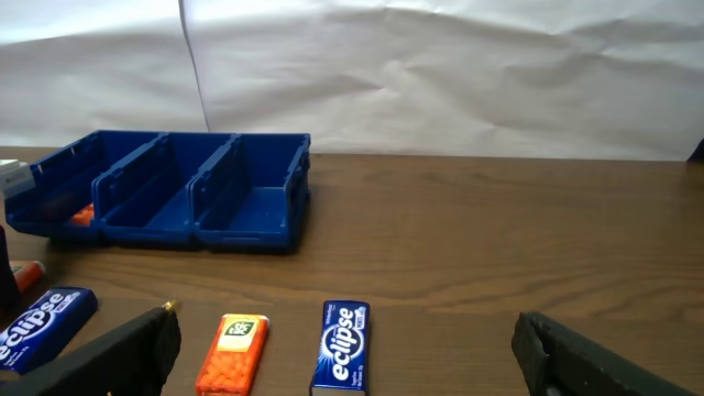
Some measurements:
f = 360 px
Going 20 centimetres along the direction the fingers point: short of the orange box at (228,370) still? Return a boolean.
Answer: False
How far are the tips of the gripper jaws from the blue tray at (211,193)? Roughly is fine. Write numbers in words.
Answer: Thirty-three centimetres.
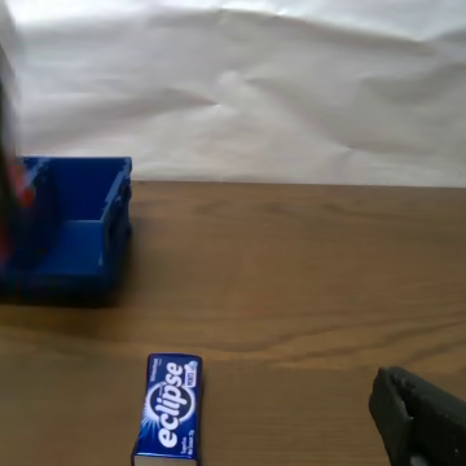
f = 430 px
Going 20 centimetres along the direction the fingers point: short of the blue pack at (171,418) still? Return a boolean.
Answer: False
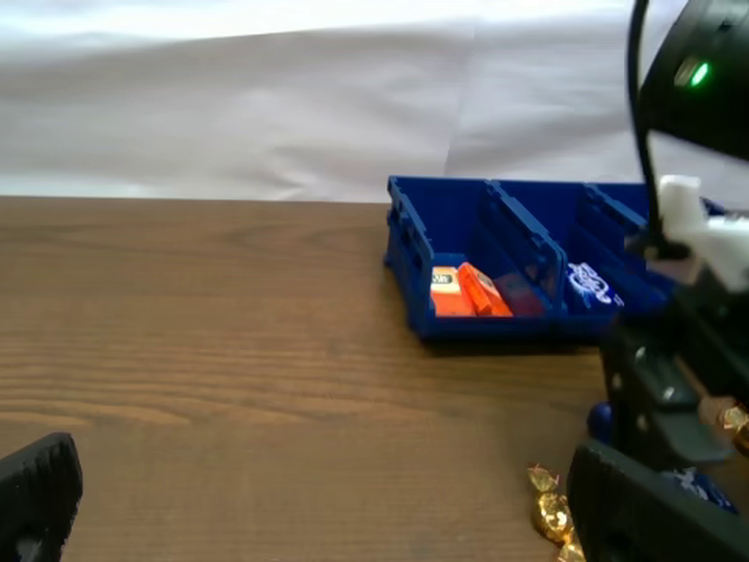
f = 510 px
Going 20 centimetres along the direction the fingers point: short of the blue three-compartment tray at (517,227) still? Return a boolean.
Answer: True
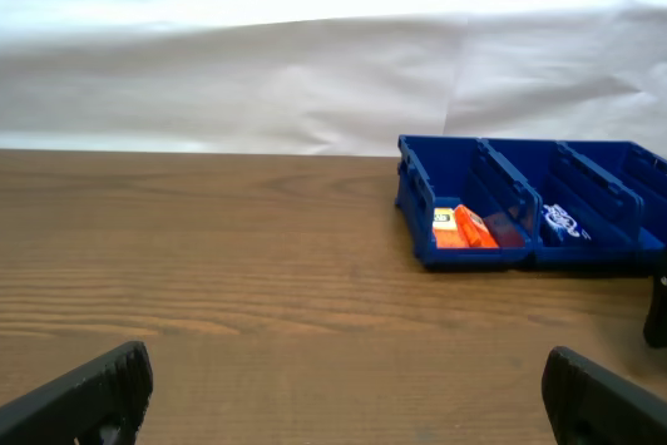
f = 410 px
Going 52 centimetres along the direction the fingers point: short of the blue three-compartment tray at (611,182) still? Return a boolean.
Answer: False
